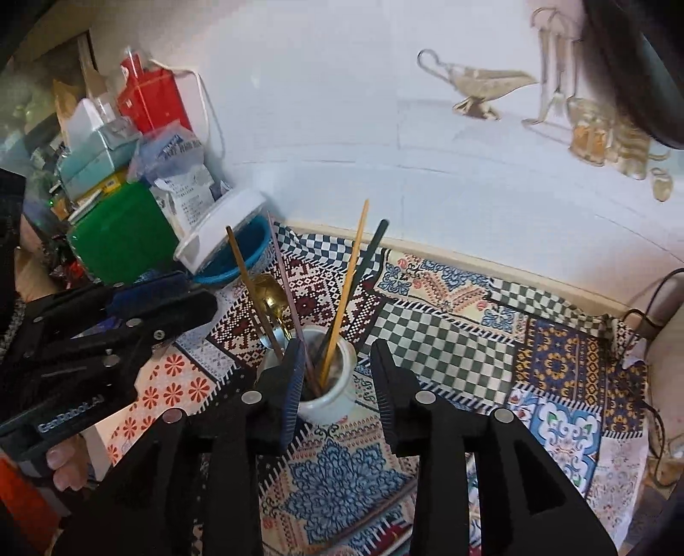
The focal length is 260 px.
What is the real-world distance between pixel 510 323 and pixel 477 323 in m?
0.054

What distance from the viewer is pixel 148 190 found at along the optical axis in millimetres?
365

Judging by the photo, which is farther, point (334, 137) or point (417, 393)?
point (334, 137)

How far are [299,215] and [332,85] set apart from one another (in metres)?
0.257

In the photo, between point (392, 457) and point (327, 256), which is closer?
point (392, 457)

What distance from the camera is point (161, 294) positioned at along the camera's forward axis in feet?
0.419

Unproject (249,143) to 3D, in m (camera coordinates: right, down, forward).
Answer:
(-0.150, -0.245, 0.404)

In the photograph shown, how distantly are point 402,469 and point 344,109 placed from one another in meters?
0.436

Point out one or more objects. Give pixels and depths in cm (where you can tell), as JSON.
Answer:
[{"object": "gold spoon", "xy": [271, 295], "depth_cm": 25.0}, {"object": "white ceramic cup", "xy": [327, 385]}, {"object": "chopsticks", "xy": [344, 295]}]

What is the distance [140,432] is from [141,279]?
278 millimetres

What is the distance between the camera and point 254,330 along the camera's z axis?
0.390 m

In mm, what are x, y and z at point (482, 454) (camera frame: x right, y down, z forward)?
(46, 53, 59)

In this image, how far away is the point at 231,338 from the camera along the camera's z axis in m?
0.386

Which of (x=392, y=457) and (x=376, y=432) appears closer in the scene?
(x=392, y=457)

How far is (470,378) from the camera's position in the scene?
282 millimetres

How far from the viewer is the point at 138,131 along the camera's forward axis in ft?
1.141

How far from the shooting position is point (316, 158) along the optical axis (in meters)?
0.369

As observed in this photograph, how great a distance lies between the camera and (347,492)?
219mm
